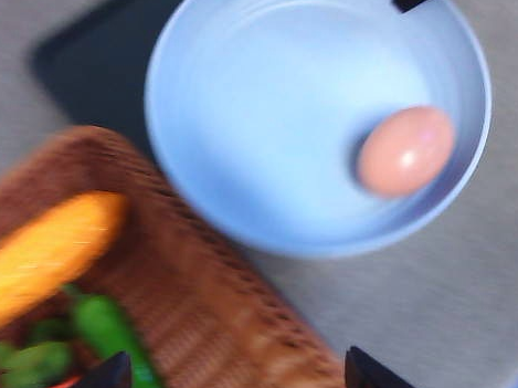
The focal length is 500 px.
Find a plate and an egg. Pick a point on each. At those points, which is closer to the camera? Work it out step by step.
Plate: pixel (274, 73), depth ≈ 31.1 cm
Egg: pixel (404, 153), depth ≈ 27.4 cm
Comparison: 27.4 < 31.1
Answer: egg
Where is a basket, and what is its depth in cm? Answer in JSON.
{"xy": [255, 385], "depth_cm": 34.8}
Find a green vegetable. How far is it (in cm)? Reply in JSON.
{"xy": [101, 322], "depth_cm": 33.2}
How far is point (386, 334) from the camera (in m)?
0.366
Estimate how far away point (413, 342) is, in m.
0.364
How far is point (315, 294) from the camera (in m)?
0.375
